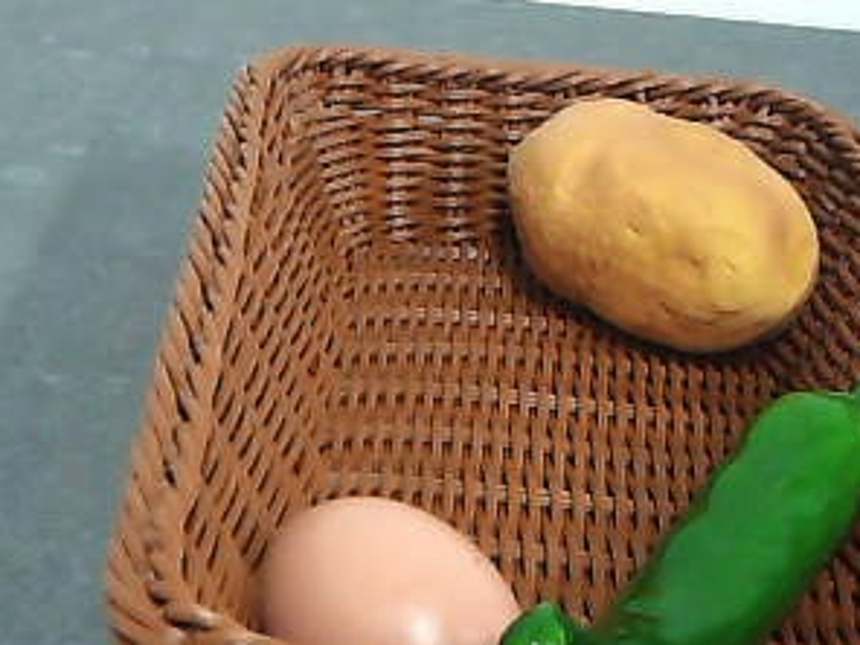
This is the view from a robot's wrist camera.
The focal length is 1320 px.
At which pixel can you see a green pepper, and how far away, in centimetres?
(733, 547), 28 cm
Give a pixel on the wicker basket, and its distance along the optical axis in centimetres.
(260, 323), 32 cm
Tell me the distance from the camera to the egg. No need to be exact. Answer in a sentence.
I'd say 24 cm.
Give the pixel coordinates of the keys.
This photo doesn't show any keys.
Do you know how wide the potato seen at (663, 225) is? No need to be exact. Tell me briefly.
roughly 6 cm
